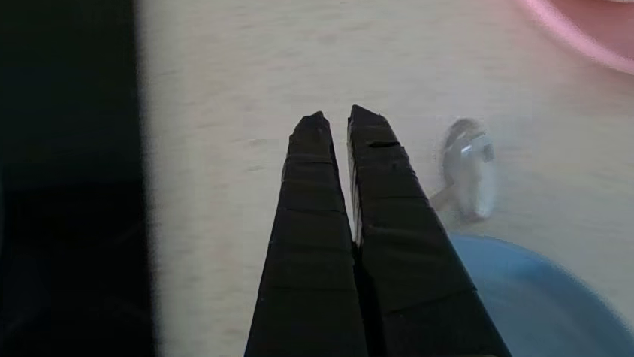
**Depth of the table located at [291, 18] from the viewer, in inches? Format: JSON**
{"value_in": 10.5}

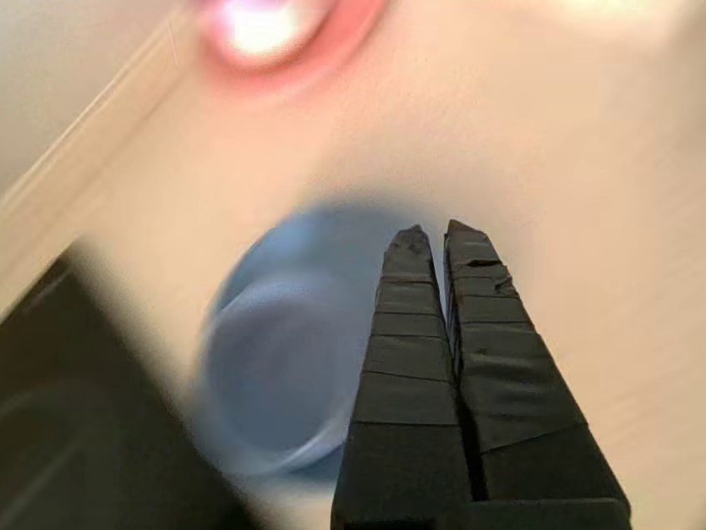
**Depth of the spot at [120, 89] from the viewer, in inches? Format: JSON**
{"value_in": 23.5}

